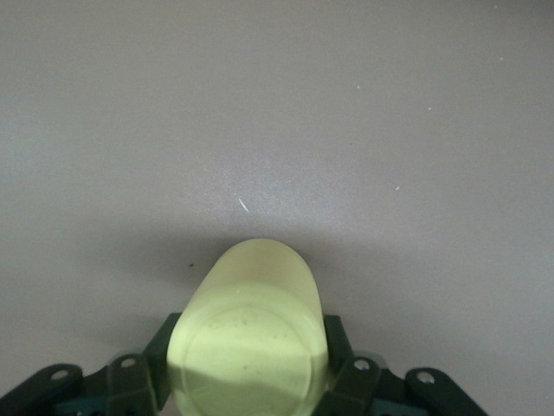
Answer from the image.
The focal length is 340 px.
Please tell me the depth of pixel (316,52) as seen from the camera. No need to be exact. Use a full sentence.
The range from the camera to pixel (316,52) is 20 cm.
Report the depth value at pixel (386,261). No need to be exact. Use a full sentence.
The range from the camera to pixel (386,261) is 19 cm.
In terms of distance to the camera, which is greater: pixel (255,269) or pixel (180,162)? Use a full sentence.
Between pixel (180,162) and pixel (255,269), the one that lies farther from the camera is pixel (180,162).
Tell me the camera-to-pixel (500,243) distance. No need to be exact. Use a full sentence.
Pixel (500,243) has a depth from the camera of 20 cm.
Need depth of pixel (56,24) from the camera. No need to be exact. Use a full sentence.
The camera is separated from pixel (56,24) by 20 cm.
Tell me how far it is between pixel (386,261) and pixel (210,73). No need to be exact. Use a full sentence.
Measured point to point, pixel (386,261) and pixel (210,73) are 15 cm apart.
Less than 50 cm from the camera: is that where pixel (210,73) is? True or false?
true
